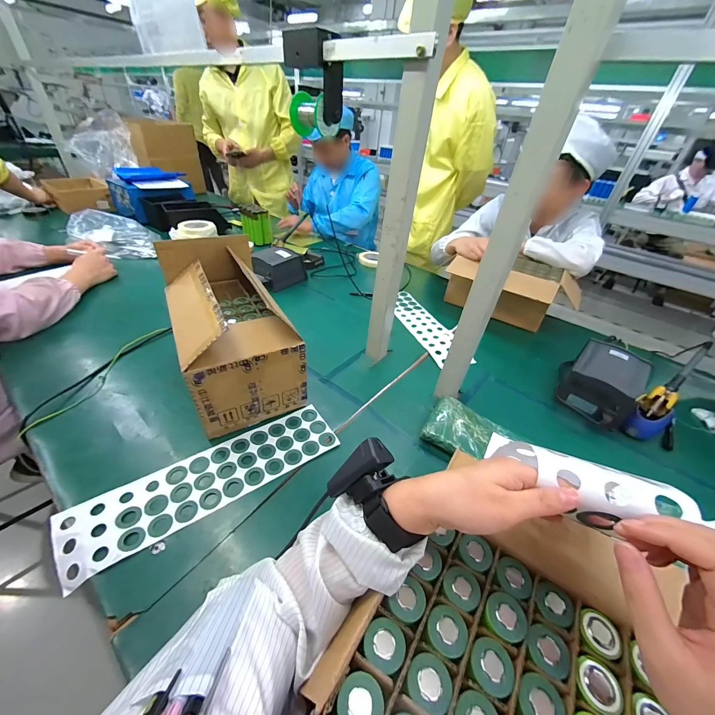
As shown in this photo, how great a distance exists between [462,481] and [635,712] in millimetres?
202

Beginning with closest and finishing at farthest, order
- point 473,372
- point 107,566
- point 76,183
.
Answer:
1. point 107,566
2. point 473,372
3. point 76,183

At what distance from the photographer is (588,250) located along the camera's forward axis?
91.0cm

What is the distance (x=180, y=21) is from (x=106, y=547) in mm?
1057

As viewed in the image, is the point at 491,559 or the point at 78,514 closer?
the point at 491,559

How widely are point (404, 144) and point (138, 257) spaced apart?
1.148 metres

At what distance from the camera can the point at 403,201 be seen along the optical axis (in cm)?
53.3

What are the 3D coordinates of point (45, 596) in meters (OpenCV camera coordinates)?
(-1.042, 0.798, 1.017)

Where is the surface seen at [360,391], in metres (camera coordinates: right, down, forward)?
(0.006, 0.074, 0.677)

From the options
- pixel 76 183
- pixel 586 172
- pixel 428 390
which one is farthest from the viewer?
pixel 76 183

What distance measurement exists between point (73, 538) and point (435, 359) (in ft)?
2.383

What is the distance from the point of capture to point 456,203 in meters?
1.412

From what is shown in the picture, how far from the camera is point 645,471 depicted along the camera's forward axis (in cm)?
61.1

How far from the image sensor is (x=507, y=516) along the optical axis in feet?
0.751

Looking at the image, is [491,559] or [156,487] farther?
[156,487]

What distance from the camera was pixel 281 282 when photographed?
103.9cm

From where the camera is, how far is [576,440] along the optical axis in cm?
66.8

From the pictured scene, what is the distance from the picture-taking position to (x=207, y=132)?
1727mm

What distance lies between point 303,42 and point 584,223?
99.2 centimetres

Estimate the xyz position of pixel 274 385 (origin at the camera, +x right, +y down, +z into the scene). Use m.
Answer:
(-0.150, 0.052, 0.552)

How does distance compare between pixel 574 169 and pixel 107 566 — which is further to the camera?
pixel 574 169

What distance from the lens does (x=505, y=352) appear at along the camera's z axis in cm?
83.9

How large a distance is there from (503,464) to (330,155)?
1.538m
